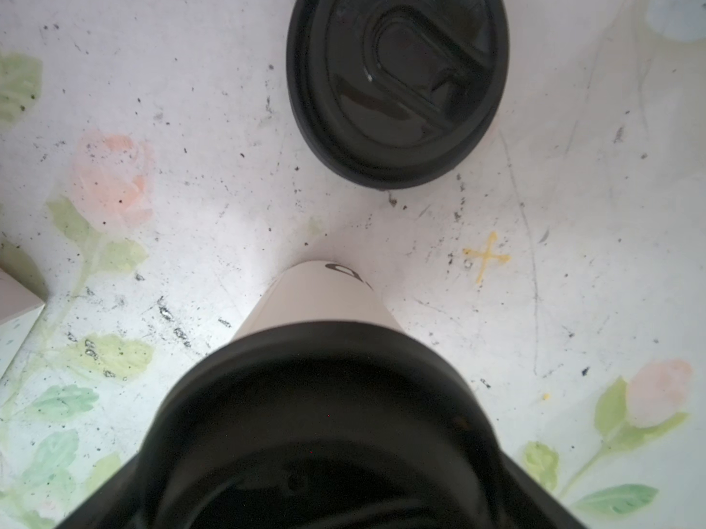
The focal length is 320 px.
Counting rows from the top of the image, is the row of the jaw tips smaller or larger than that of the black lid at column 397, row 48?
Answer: Larger.
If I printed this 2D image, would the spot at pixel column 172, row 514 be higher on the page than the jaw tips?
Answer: No.
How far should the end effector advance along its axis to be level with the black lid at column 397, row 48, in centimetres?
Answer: About 7.6 cm.
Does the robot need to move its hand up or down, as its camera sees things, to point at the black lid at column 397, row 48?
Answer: Up.
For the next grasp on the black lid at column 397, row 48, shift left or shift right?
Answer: Right.
